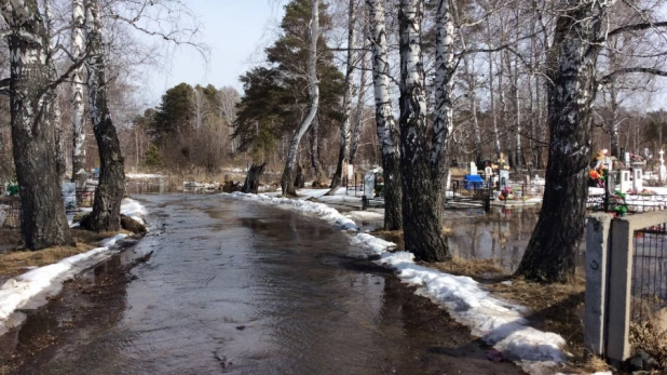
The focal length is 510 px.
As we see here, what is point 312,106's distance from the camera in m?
23.9

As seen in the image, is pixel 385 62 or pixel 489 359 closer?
pixel 489 359

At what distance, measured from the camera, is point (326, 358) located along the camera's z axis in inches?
176

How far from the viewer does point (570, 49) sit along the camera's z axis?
6.25 meters

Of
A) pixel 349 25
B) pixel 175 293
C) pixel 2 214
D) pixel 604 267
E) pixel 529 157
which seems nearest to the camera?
pixel 604 267

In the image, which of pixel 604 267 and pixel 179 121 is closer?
pixel 604 267

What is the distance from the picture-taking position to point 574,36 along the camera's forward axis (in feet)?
20.2

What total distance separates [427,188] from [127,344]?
16.9ft

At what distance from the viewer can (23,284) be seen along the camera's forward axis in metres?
6.57

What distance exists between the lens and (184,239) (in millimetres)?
11945

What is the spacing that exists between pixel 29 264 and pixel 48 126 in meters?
2.70

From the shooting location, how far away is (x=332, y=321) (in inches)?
217

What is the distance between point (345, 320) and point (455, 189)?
1831 cm

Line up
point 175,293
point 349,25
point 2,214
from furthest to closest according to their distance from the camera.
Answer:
1. point 349,25
2. point 2,214
3. point 175,293

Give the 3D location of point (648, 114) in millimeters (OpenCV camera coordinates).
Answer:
(34231, -7985, 55656)

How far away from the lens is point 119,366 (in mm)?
4309

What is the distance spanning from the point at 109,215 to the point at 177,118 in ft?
202

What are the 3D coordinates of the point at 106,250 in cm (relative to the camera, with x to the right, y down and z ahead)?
(-451, 124, 1015)

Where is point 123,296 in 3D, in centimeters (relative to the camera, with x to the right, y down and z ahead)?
(-274, 142, 668)

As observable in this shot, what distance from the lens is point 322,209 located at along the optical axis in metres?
17.4

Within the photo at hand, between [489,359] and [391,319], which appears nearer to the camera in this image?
[489,359]

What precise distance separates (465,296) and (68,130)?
139 ft

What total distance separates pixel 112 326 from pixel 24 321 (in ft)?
3.37
